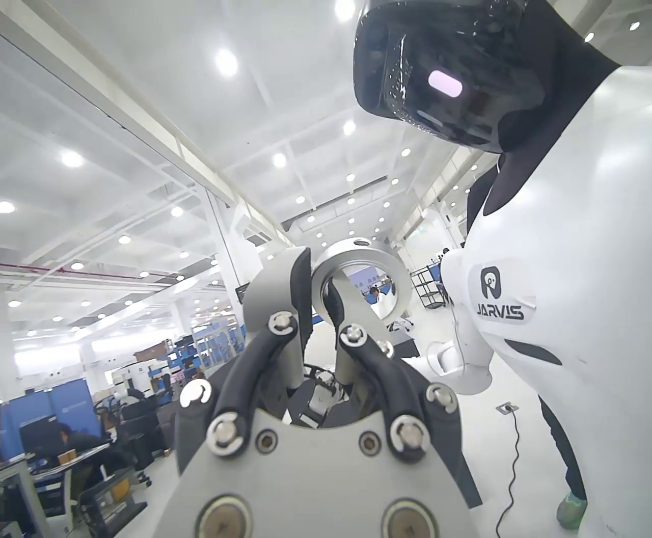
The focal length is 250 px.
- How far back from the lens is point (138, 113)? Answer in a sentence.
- That's 3.29 metres.
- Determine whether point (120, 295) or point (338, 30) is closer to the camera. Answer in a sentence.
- Point (338, 30) is closest.
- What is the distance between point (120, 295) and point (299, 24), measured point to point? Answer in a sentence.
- The distance is about 7.69 metres.
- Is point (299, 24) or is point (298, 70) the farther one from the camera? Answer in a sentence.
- Point (298, 70) is deeper.
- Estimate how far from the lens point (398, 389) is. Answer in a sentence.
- The camera is 0.07 metres from point (398, 389).
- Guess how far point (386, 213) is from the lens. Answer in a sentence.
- It's roughly 8.50 metres from the lens.
